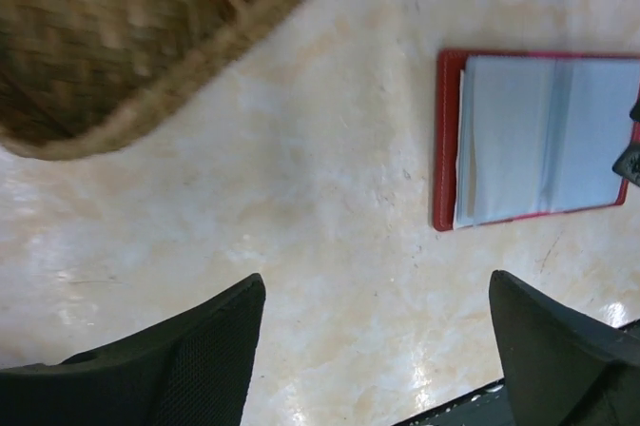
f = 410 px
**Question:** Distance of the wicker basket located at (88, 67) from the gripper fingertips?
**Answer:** Approximately 15.0 centimeters.

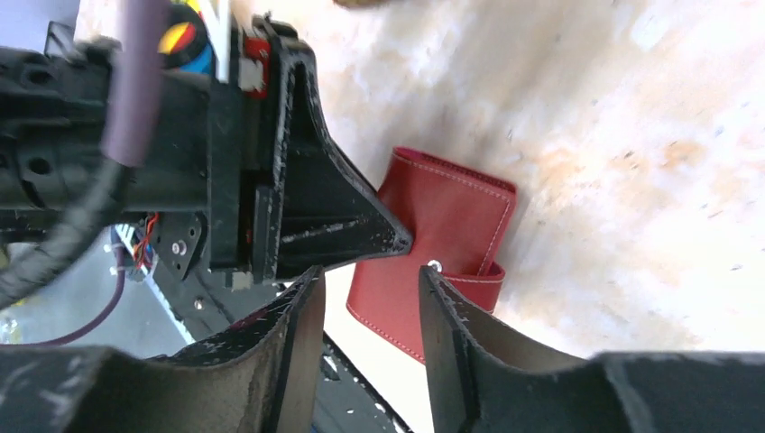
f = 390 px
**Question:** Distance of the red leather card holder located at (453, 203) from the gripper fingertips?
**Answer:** Approximately 6.9 centimeters.

